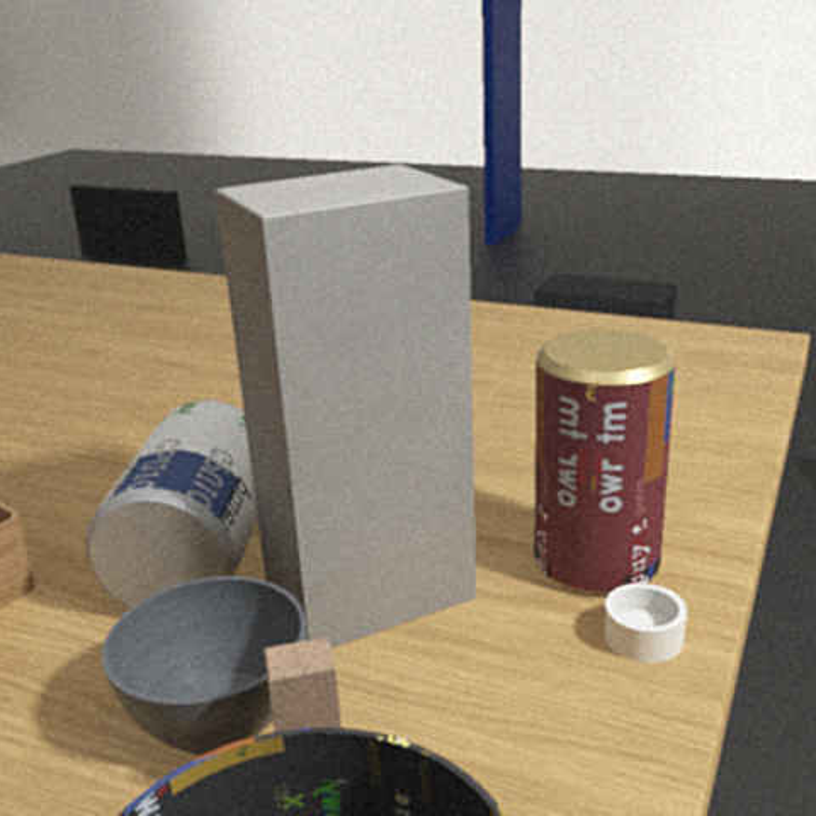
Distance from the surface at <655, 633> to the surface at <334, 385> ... 0.18 metres
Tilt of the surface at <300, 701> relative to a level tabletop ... 90°
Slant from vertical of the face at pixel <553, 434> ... 0°
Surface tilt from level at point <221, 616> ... 71°
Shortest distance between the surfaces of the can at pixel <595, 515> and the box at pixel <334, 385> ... 0.04 metres
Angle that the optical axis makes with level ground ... 24°
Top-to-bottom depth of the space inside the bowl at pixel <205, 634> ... 0.04 metres
